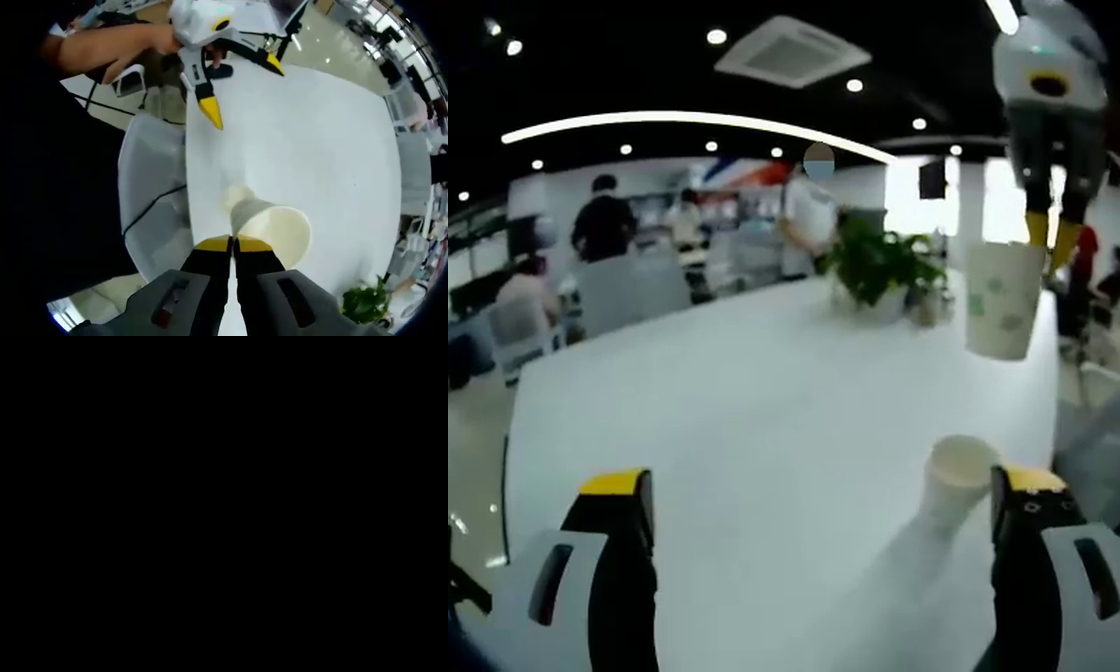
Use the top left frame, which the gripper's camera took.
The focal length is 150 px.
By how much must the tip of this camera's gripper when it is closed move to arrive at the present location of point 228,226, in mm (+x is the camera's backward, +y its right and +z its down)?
(-263, -20, 102)

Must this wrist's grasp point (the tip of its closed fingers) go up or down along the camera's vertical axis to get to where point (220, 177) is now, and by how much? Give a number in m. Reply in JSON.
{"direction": "up", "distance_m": 0.036}

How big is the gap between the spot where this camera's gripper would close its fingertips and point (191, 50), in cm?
23.0

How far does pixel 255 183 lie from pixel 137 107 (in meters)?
1.356

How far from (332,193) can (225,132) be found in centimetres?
40.6

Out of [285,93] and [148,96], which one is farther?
[148,96]

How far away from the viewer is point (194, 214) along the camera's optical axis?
1.273ft

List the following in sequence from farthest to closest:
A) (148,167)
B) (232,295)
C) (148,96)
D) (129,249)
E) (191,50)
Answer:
(148,96) → (232,295) → (148,167) → (129,249) → (191,50)

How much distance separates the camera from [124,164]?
25.1 cm

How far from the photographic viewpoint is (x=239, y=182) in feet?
1.320

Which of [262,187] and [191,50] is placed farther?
[262,187]

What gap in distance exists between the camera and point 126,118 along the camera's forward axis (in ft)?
3.651

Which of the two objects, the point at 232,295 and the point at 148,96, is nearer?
the point at 232,295

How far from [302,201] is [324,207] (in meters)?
0.097

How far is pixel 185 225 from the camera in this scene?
1.361 feet

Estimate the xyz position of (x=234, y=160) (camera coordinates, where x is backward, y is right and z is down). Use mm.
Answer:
(-408, 9, -28)

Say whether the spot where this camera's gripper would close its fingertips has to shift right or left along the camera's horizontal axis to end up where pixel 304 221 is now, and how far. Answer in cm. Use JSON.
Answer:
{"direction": "right", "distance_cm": 5.3}

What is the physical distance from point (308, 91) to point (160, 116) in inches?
44.98

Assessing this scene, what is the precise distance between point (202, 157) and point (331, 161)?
16.67 inches

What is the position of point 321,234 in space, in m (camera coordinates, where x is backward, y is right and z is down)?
(-0.401, 0.304, 0.216)

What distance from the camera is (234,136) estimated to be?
16.29 inches

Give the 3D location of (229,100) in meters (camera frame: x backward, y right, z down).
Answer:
(-0.424, -0.005, -0.216)

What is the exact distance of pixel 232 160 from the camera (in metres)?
0.407

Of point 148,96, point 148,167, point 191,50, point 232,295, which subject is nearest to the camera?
point 191,50

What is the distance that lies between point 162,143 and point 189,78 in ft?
0.760

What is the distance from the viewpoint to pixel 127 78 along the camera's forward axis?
0.685 meters

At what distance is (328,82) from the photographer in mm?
462
